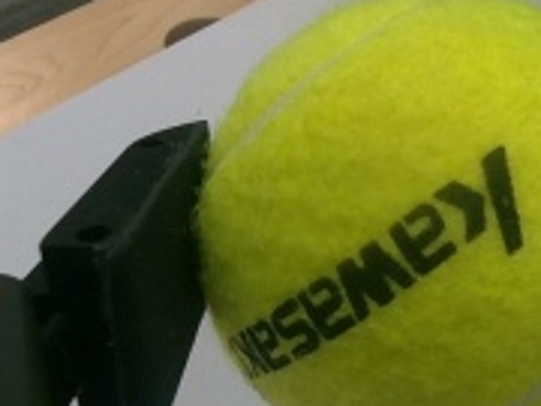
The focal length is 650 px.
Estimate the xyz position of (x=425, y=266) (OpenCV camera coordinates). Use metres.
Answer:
(0.019, 0.008, 0.078)

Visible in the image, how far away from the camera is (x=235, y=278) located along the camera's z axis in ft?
0.306

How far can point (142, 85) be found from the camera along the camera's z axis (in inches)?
14.34

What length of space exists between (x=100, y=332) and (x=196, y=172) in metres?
0.031

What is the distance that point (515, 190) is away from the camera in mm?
75

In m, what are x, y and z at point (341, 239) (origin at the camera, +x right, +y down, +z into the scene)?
(0.009, 0.005, 0.082)

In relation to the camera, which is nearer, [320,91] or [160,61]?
[320,91]

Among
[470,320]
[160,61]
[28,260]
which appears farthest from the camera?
[160,61]

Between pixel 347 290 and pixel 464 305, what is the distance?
0.049 feet

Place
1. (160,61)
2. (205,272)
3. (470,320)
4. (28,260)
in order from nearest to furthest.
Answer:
(470,320), (205,272), (28,260), (160,61)

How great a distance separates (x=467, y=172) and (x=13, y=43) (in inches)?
16.24

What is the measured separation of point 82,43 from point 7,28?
131.9cm

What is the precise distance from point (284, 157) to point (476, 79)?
1.04 inches

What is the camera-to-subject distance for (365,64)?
0.082m

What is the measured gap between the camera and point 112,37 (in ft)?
1.429

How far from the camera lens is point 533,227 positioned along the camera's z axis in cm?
7.5

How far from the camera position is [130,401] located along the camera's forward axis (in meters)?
0.085

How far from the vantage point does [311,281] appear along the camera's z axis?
0.085 m

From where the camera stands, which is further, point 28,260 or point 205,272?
point 28,260

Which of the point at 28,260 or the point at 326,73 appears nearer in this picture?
the point at 326,73

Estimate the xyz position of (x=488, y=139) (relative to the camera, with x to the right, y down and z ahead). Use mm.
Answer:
(26, -8, 75)

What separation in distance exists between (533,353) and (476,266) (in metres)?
0.014

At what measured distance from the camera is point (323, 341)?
8.6cm
